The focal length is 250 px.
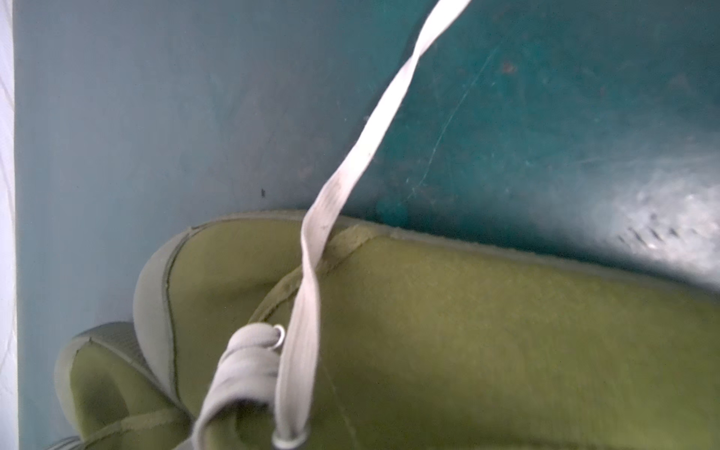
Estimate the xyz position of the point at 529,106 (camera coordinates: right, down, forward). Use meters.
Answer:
(0.058, -0.035, 0.084)

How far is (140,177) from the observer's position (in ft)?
0.55

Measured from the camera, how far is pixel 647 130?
0.07 meters

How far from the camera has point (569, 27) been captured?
3.05 inches

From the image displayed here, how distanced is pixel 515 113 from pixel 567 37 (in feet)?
0.08

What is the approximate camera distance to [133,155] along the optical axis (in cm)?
16.8

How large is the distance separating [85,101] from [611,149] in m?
0.30

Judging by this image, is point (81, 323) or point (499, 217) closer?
point (499, 217)

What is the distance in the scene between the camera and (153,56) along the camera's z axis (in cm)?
14.9

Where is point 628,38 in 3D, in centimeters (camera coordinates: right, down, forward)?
(7.9, -4.9, 7.3)

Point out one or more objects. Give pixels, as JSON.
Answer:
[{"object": "white lace", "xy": [351, 167]}]

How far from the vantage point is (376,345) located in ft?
0.23

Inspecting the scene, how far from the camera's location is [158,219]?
0.17 metres

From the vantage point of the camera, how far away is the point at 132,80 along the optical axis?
0.16 meters

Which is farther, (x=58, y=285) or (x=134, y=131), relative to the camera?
(x=58, y=285)

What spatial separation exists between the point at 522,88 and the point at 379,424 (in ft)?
0.34

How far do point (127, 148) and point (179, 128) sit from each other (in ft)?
0.18

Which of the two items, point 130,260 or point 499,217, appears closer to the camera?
point 499,217
